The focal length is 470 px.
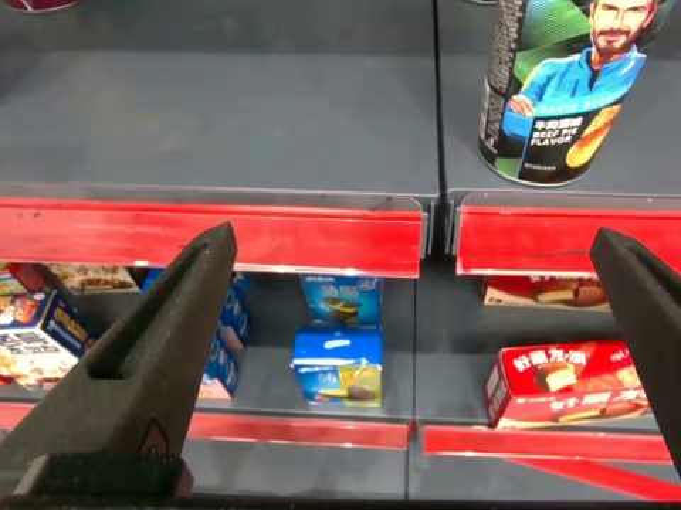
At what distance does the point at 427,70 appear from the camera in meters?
0.337

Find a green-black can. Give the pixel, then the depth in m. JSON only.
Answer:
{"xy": [565, 85], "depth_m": 0.212}

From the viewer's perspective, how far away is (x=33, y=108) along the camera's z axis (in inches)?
12.98

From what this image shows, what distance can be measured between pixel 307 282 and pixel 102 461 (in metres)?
0.529

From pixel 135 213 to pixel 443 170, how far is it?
0.182 meters

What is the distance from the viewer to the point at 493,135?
26.0 centimetres

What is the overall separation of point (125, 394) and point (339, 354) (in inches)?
17.59

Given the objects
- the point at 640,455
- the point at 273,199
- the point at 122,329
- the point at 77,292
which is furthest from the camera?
the point at 77,292

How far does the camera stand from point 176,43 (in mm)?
371

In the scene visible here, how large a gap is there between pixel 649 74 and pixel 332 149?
0.769 feet

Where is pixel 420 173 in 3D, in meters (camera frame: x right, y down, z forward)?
(0.048, -0.049, 0.277)

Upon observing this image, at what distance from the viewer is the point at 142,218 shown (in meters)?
0.278

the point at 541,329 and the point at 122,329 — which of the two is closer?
the point at 122,329

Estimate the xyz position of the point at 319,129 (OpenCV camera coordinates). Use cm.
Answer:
(-1.3, -8.1, 30.2)

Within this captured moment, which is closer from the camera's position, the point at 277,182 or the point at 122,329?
the point at 122,329

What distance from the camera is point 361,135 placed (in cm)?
29.8

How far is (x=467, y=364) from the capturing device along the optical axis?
2.031 feet

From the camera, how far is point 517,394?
1.603 ft
